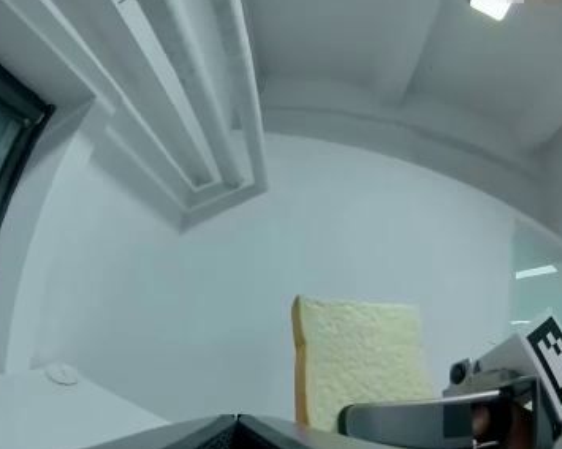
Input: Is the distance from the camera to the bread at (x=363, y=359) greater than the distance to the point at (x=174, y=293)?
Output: no
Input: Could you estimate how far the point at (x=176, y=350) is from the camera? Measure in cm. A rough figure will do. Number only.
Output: 114
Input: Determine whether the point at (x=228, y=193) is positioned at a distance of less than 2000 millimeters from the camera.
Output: yes
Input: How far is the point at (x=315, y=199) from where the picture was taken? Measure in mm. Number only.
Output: 1607
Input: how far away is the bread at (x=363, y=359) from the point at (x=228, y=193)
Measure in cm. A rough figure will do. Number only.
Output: 164
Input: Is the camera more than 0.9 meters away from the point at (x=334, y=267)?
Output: yes
